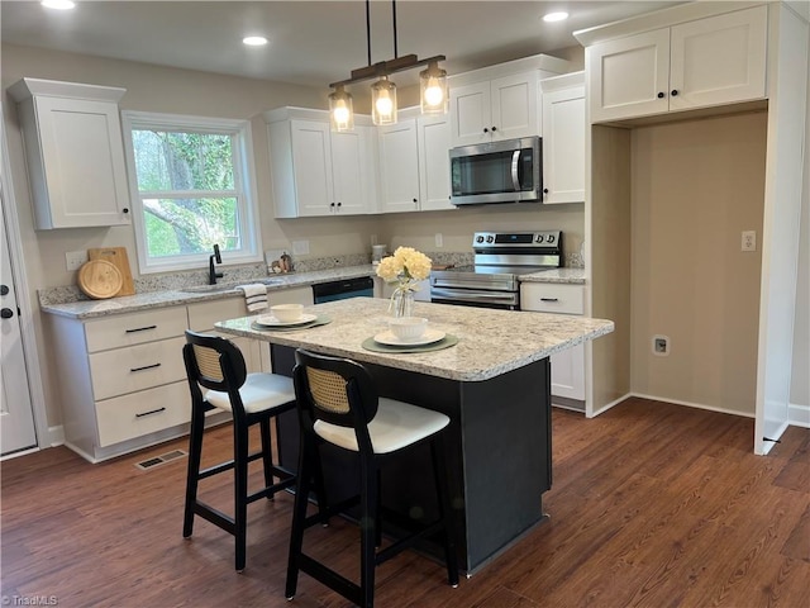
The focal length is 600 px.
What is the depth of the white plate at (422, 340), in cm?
217.0
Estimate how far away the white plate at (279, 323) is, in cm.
263.0
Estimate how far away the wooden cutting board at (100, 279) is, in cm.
383.8
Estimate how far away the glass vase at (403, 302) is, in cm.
245.9
